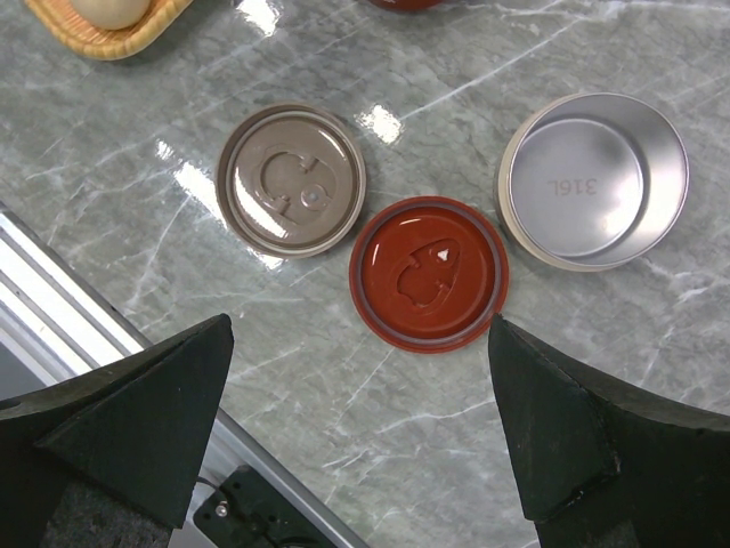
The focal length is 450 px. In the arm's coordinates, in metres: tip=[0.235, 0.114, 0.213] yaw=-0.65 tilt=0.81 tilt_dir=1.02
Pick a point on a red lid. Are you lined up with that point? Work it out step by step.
Red lid: pixel (429, 271)
Spot straight below the gripper: (397, 277)
Offset right in the picture ≈ 0.024 m
Offset up in the picture ≈ 0.005 m
Picture right, in the arm's axes = (cos(yaw), sin(yaw)) = (cos(-0.65), sin(-0.65)) = (0.796, -0.605)
Picture up, in the arm's axes = (-sin(yaw), cos(yaw)) = (0.605, 0.796)
Move = offset right * picture right + offset up * picture up = 0.024 * (0.796, -0.605) + 0.005 * (0.605, 0.796) = (0.022, -0.011) m
Goal = tip + move = (0.235, 0.114) + (0.022, -0.011) = (0.257, 0.103) m
Distance to move = sqrt(0.022^2 + (-0.011)^2) = 0.025 m
Lined up (within 0.02 m)? 0.025 >= 0.02, so no
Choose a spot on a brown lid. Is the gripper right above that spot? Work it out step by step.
Brown lid: pixel (290, 177)
Spot straight below the gripper: (397, 277)
Offset right in the picture ≈ -0.084 m
Offset up in the picture ≈ 0.078 m
Picture right, in the arm's axes = (cos(yaw), sin(yaw)) = (cos(-0.65), sin(-0.65)) = (0.796, -0.605)
Picture up, in the arm's axes = (-sin(yaw), cos(yaw)) = (0.605, 0.796)
Move = offset right * picture right + offset up * picture up = -0.084 * (0.796, -0.605) + 0.078 * (0.605, 0.796) = (-0.020, 0.113) m
Goal = tip + move = (0.235, 0.114) + (-0.020, 0.113) = (0.215, 0.227) m
Distance to move = sqrt((-0.020)^2 + 0.113^2) = 0.115 m
Lined up (within 0.02 m)? 0.115 >= 0.02, so no
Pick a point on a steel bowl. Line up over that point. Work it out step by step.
Steel bowl: pixel (591, 188)
Spot straight below the gripper: (397, 277)
Offset right in the picture ≈ 0.141 m
Offset up in the picture ≈ 0.066 m
Picture right, in the arm's axes = (cos(yaw), sin(yaw)) = (cos(-0.65), sin(-0.65)) = (0.796, -0.605)
Picture up, in the arm's axes = (-sin(yaw), cos(yaw)) = (0.605, 0.796)
Move = offset right * picture right + offset up * picture up = 0.141 * (0.796, -0.605) + 0.066 * (0.605, 0.796) = (0.152, -0.033) m
Goal = tip + move = (0.235, 0.114) + (0.152, -0.033) = (0.387, 0.081) m
Distance to move = sqrt(0.152^2 + (-0.033)^2) = 0.156 m
Lined up before moving (within 0.02 m)? 0.156 >= 0.02, so no
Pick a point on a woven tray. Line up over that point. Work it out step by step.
Woven tray: pixel (95, 42)
Spot straight below the gripper: (397, 277)
Offset right in the picture ≈ -0.230 m
Offset up in the picture ≈ 0.181 m
Picture right, in the arm's axes = (cos(yaw), sin(yaw)) = (cos(-0.65), sin(-0.65)) = (0.796, -0.605)
Picture up, in the arm's axes = (-sin(yaw), cos(yaw)) = (0.605, 0.796)
Move = offset right * picture right + offset up * picture up = -0.230 * (0.796, -0.605) + 0.181 * (0.605, 0.796) = (-0.074, 0.283) m
Goal = tip + move = (0.235, 0.114) + (-0.074, 0.283) = (0.161, 0.397) m
Distance to move = sqrt((-0.074)^2 + 0.283^2) = 0.293 m
Lined up before moving (within 0.02 m)? 0.293 >= 0.02, so no
